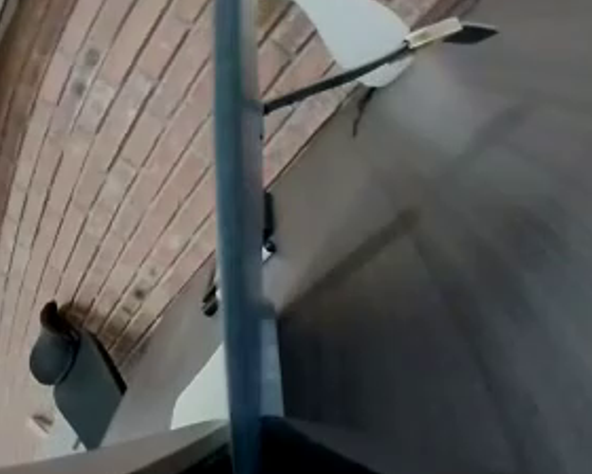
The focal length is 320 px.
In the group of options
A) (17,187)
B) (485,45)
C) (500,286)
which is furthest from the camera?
(17,187)

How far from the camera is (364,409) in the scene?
0.133 meters

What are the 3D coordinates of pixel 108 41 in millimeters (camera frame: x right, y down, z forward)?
(-340, -376, 496)

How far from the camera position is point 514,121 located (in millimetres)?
168

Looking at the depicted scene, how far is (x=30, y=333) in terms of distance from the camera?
894mm

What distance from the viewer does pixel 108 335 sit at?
86.5cm

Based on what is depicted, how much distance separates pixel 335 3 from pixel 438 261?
1.233ft

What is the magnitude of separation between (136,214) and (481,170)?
68.2cm

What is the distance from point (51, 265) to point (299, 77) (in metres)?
0.800

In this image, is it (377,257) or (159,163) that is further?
(159,163)

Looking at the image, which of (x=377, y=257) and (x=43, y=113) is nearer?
(x=377, y=257)

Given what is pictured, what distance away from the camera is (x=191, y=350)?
0.392 m

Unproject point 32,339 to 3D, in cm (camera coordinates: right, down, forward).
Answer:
(-96.2, 36.4, 90.9)

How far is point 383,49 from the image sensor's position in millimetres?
382

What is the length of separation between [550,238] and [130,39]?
0.667 meters

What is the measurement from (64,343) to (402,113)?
3.024ft

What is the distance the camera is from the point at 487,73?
0.734 ft

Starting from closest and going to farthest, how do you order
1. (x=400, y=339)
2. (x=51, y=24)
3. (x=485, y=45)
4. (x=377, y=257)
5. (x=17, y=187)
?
(x=400, y=339) < (x=377, y=257) < (x=485, y=45) < (x=51, y=24) < (x=17, y=187)

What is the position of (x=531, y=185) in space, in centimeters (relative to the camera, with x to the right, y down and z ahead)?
(11.0, -2.6, 13.3)

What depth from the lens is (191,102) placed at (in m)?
0.559

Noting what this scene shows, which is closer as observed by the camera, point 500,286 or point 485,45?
point 500,286

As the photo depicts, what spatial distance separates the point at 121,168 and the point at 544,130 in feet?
2.274

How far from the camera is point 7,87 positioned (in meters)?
0.516
